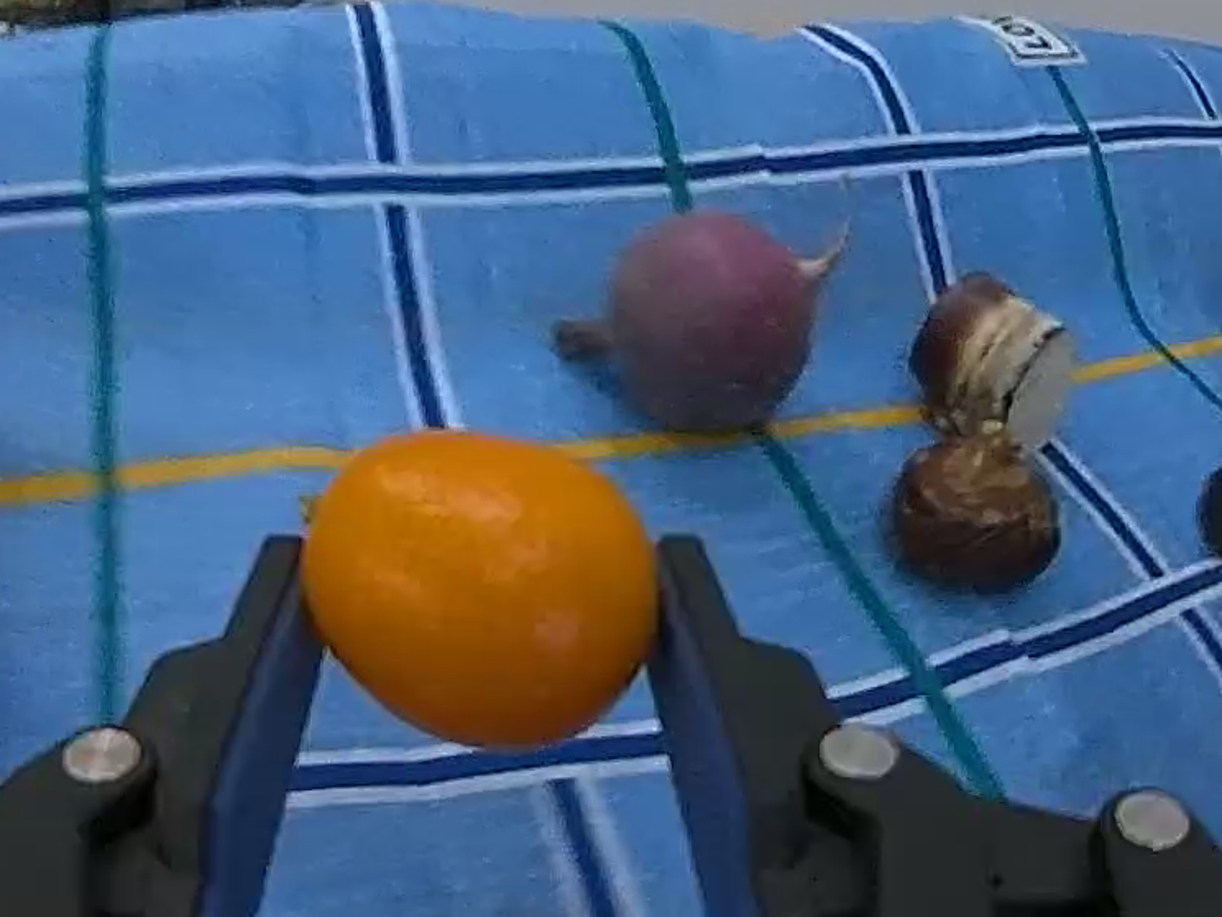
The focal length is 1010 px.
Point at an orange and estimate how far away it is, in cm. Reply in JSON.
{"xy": [477, 577], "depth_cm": 9.5}
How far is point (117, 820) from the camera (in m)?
0.070
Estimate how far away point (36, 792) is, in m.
0.069
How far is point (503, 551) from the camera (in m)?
0.097
